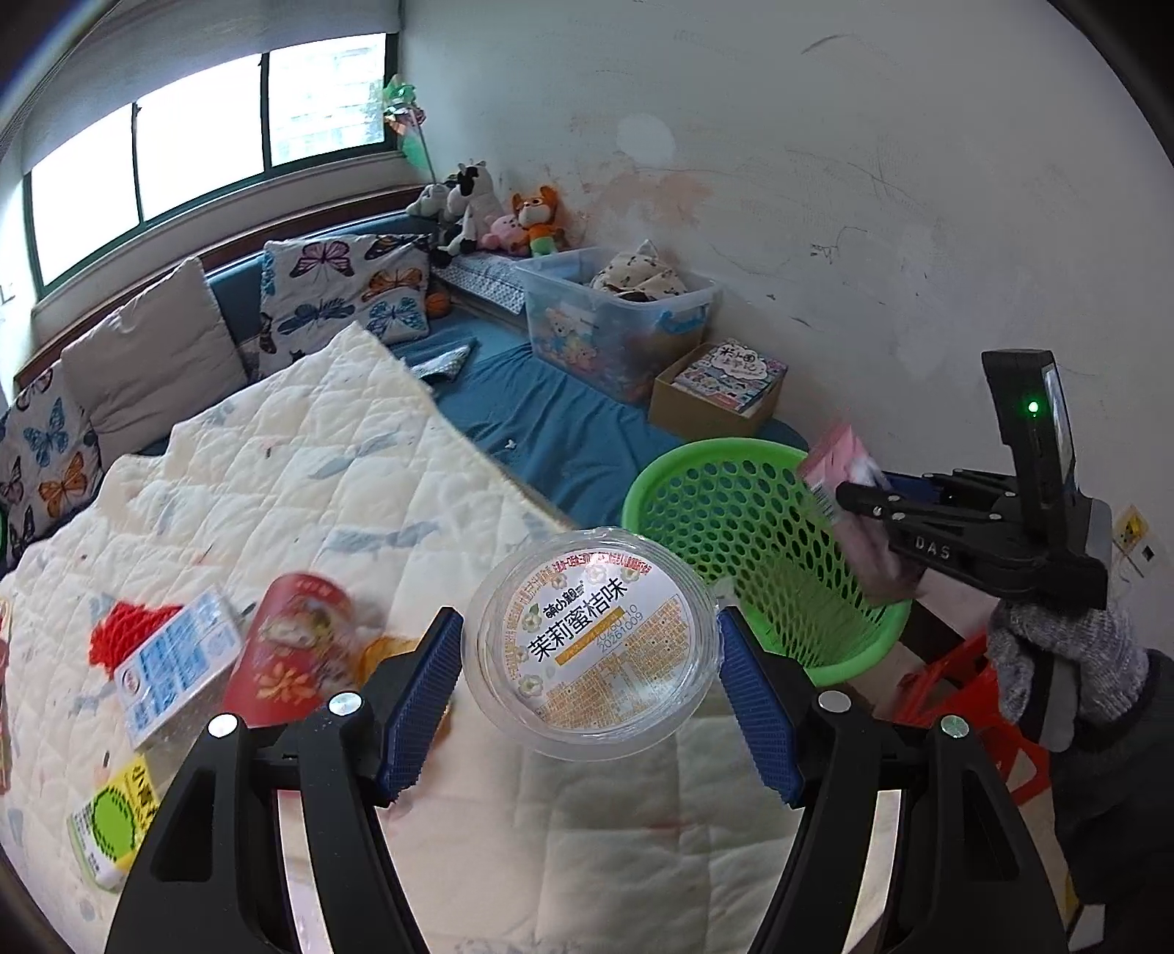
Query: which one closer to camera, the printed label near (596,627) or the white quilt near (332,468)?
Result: That would be the printed label.
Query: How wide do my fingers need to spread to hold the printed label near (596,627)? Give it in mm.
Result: 51 mm, roughly.
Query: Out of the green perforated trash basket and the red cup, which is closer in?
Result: The red cup, I think.
